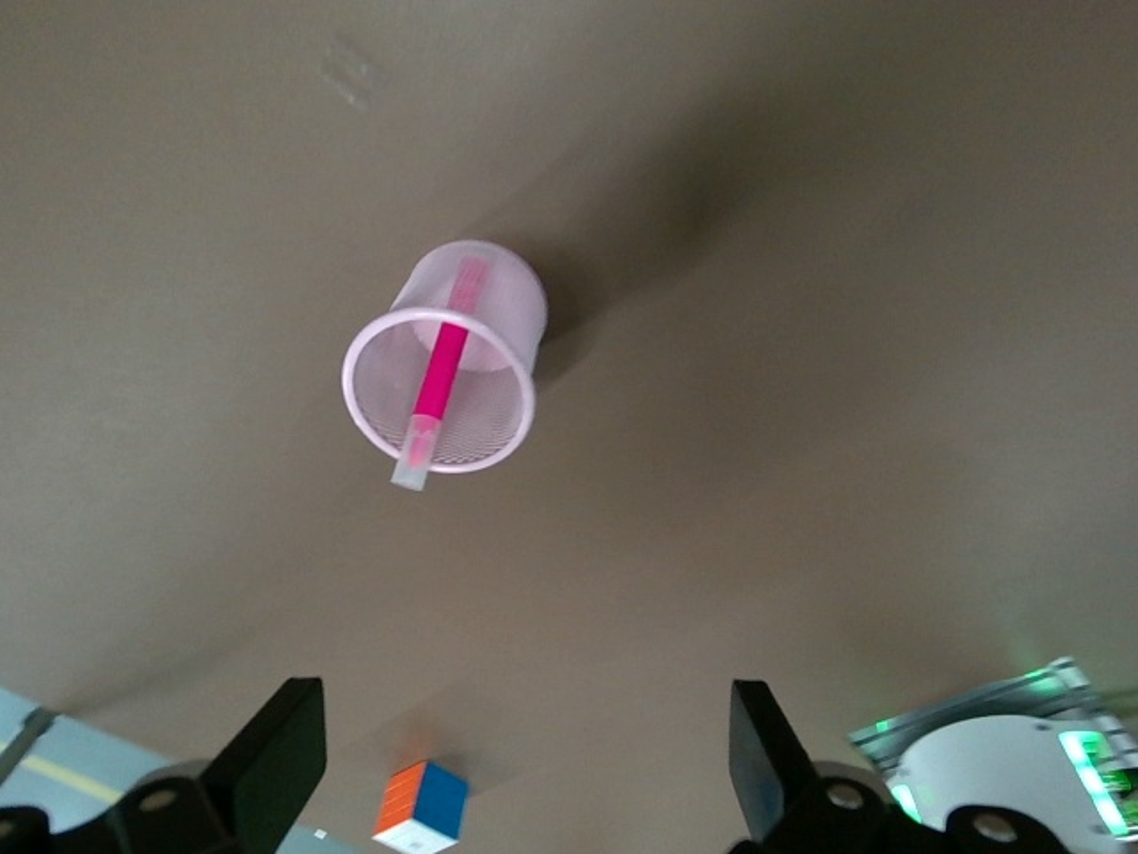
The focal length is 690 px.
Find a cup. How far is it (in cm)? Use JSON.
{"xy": [512, 292], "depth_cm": 34.0}
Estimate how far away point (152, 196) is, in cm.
36.7
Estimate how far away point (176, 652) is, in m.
0.604
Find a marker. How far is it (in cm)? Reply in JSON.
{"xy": [443, 363], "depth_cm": 34.0}
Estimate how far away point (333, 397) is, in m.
0.437
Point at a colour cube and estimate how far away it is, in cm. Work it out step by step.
Position in the image: (422, 806)
Edge pixels: (383, 800), (463, 817)
Apparent span = √((463 − 383)² + (817 − 800)²) = 82 px
True span ≈ 8.2 cm
Depth = focal length × true span / apparent span = 690 × 8.2 / 82 = 69.0 cm
